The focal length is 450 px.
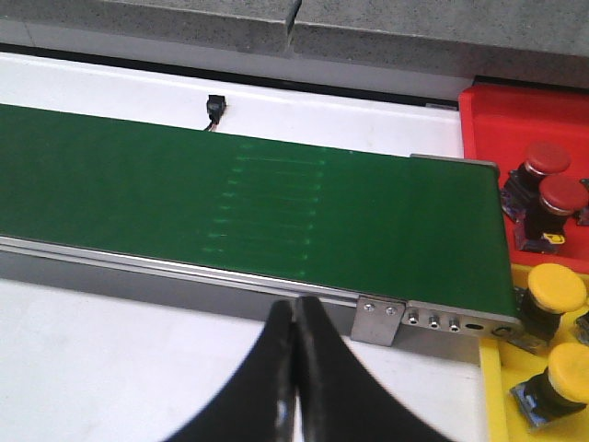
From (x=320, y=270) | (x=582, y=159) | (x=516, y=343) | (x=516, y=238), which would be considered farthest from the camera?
(x=582, y=159)

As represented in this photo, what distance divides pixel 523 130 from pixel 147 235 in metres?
0.445

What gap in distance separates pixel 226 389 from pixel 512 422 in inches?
12.94

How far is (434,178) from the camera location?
1.296 ft

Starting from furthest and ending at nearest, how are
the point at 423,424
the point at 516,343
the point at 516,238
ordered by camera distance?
the point at 516,238 → the point at 516,343 → the point at 423,424

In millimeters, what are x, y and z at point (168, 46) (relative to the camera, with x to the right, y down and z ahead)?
(-158, -210, 585)

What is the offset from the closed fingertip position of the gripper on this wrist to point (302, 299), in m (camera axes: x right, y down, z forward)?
(0.000, -0.010, -0.003)

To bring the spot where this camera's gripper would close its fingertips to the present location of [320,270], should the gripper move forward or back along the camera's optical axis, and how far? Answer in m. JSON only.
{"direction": "forward", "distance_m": 0.219}

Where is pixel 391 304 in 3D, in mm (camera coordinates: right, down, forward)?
(71, 66, 322)

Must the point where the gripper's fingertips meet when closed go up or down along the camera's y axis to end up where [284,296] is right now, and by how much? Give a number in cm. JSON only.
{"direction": "down", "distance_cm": 3.3}

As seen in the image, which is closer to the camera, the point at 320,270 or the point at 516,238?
the point at 320,270

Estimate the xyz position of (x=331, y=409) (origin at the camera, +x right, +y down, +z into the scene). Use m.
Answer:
(0.006, 0.030, 0.068)

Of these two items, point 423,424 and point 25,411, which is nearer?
point 423,424

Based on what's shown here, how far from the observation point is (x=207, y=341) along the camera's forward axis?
1.224ft

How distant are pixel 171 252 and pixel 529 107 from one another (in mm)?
446

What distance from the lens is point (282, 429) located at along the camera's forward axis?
0.063m

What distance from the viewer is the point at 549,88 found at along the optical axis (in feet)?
1.715

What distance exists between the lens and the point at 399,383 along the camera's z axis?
0.351m

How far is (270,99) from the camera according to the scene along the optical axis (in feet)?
1.895

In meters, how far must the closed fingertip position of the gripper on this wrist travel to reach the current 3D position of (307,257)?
0.226

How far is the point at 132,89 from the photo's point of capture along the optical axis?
0.588 metres

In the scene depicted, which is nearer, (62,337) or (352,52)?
(62,337)

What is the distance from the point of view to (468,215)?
37.0cm

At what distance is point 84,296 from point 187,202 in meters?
0.127

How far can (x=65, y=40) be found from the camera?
61.1cm

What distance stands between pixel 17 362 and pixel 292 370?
1.185 feet

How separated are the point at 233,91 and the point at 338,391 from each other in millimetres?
553
